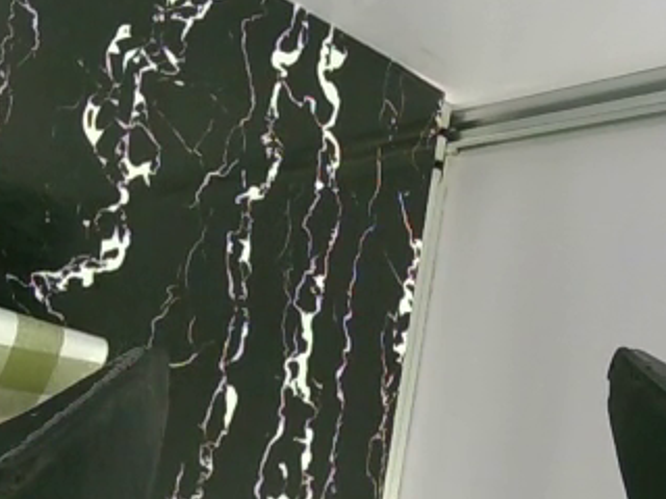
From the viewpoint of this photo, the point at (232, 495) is twenty-one inches away.
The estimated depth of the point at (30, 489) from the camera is four inches.
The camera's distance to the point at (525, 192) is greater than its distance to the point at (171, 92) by five inches.
